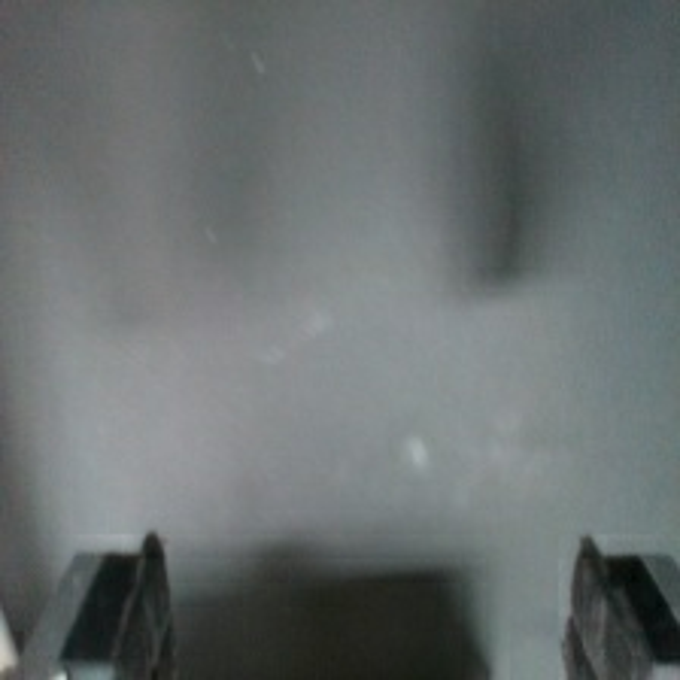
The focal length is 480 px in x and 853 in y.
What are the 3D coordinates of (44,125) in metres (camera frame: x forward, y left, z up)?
(0.083, 0.052, 0.020)

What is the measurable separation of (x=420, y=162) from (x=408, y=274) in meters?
0.013

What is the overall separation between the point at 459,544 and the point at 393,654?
0.029 metres

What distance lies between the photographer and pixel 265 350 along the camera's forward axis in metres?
0.099

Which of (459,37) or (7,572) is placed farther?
(7,572)

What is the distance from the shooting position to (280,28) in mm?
80

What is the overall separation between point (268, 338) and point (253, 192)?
18 mm

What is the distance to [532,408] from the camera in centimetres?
10.9

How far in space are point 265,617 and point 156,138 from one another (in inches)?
2.97

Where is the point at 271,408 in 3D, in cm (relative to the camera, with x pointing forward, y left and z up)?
(10.4, 1.6, -0.9)

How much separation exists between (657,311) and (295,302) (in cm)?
7.8

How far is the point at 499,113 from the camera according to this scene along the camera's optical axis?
3.43 inches

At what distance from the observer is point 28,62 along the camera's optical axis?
7.9 cm

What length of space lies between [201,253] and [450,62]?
5.0 centimetres

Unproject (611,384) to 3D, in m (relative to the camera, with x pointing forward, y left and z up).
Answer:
(0.109, -0.061, -0.006)

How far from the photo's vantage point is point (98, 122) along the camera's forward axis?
83mm

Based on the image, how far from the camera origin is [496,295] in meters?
0.099

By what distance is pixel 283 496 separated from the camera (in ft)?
0.369

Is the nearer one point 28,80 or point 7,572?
point 28,80

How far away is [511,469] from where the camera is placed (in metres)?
0.115
